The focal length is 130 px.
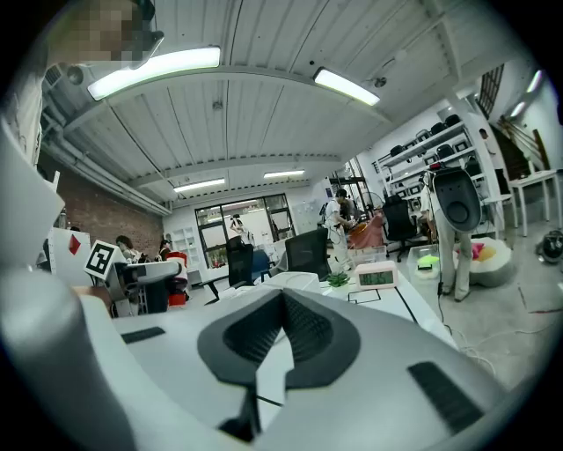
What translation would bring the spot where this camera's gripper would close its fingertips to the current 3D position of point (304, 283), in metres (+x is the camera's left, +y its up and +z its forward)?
(-0.083, -0.144, 0.300)

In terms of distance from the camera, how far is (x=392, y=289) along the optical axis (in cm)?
30.8

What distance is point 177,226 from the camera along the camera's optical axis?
3460 millimetres

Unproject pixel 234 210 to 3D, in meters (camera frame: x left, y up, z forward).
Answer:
(1.493, 0.377, 4.051)

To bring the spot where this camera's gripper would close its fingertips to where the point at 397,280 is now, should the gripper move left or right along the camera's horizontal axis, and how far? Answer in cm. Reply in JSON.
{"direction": "right", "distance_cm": 35.5}

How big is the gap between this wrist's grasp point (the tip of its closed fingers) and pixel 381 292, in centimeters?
41.2

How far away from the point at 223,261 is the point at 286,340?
162.98 inches

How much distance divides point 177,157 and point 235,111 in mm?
1438

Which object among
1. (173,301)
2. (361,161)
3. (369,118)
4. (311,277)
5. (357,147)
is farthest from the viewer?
(361,161)

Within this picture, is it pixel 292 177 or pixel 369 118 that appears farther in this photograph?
pixel 292 177

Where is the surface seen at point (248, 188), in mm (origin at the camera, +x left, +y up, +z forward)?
(1092, 1149, 4226)

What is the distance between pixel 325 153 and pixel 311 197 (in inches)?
62.96

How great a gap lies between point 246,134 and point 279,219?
274.2 centimetres

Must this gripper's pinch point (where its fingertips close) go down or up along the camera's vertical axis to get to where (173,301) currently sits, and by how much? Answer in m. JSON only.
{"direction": "down", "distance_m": 0.081}

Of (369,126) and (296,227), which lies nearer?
(369,126)

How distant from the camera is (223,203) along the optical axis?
399.7 cm

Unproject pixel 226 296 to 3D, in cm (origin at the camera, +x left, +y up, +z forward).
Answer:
(22.1, -29.5, 46.9)

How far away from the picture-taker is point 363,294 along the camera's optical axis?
0.349 meters

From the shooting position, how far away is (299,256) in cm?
126.4

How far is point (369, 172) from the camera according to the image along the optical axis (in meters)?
4.313

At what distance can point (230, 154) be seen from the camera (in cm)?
254.3

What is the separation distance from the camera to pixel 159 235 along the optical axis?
10.244 ft

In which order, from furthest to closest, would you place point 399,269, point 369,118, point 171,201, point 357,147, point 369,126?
point 171,201 → point 357,147 → point 369,126 → point 369,118 → point 399,269

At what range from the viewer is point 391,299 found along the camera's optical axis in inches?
10.80

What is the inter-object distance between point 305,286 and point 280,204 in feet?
13.453

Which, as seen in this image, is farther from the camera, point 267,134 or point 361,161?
point 361,161

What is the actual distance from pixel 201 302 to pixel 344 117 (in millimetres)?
4760
